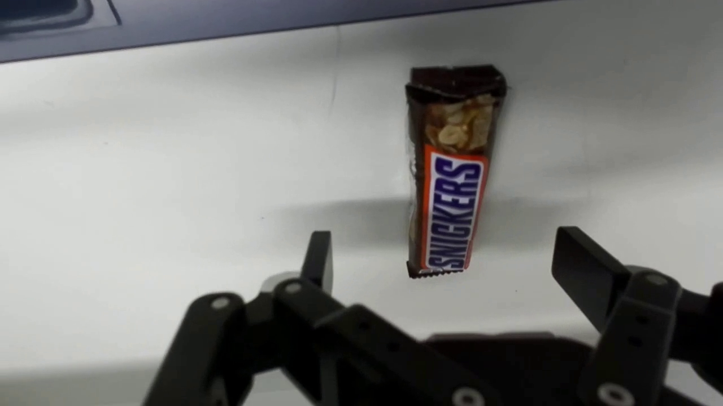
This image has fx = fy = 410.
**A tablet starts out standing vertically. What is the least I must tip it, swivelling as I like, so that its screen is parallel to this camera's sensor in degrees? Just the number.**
44

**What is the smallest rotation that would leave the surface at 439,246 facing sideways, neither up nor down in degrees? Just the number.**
89

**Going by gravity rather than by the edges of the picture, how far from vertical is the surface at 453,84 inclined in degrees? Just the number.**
15

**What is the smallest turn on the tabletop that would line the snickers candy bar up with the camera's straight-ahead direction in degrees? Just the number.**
2

